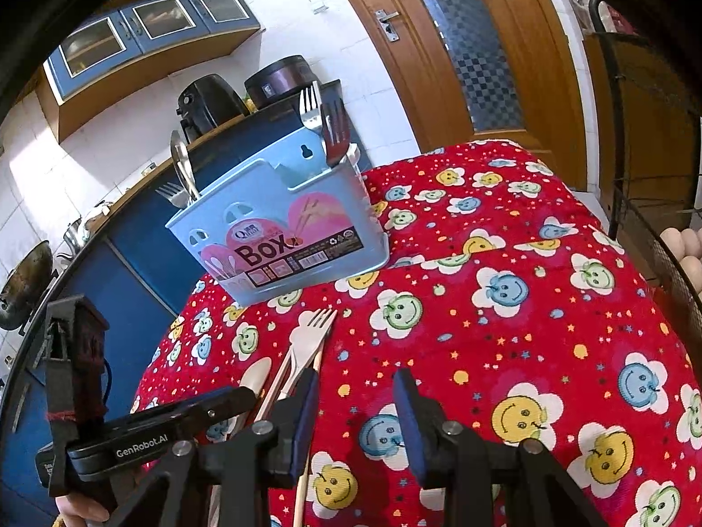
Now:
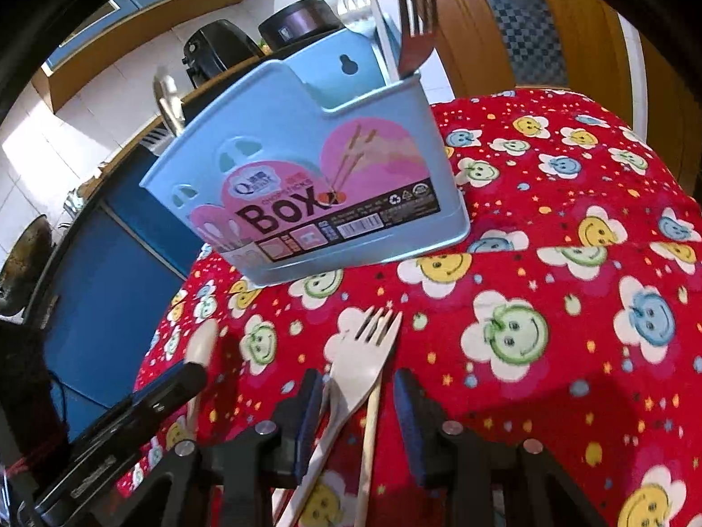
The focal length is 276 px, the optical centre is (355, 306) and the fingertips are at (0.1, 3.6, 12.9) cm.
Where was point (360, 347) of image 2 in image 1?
[309, 330]
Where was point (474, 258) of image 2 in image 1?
[380, 272]
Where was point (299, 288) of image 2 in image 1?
[274, 302]
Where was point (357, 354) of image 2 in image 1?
[307, 334]
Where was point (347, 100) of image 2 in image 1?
[302, 181]
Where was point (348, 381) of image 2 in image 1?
[301, 353]
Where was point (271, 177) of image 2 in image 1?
[258, 228]
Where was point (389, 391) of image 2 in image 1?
[327, 355]
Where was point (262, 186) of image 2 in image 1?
[252, 234]
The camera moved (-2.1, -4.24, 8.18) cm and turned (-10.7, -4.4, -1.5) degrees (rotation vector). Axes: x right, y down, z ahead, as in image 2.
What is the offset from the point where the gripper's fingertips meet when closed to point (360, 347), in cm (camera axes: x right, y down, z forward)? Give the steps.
Same point in image 1: (309, 330)
Lens distortion: small
With the camera's turn undone = (309, 330) rotated by (10.7, 4.4, 1.5) degrees = (331, 277)
Disparity in y = 277 - 347 = -70 px
Pixels from centre = 277 - 306 = -29 px
Depth = (focal length × move down - pixels from centre × move ahead) / disparity = (276 × (-4.24) - (-29) × 8.18) / (-70) = (-1170.24 - (-237.22)) / (-70) = -933.02 / (-70) = 13.3 cm
Right of the camera = (x - centre x) × depth / focal length = (360 - 355) × 13.3 / 276 = 0.2 cm
Down from the camera = (y - centre y) × depth / focal length = (347 - 306) × 13.3 / 276 = 2.0 cm
Offset = (right, down, depth) - fingertips = (0.2, 2.0, 13.3) - (0.1, 3.6, 12.9) = (0.1, -1.6, 0.4) cm
Between the fingers? maybe
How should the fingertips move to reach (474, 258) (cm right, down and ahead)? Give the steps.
Same point in image 1: (380, 272)
Lens distortion: too large to triangulate
Depth by eye ≈ 12.6 cm
Right of the camera ≈ 5.9 cm
Down from the camera ≈ -2.4 cm
Offset = (right, down, depth) - fingertips = (5.9, -2.4, 12.6) - (0.1, 3.6, 12.9) = (5.8, -6.0, -0.3) cm
Between the fingers? no
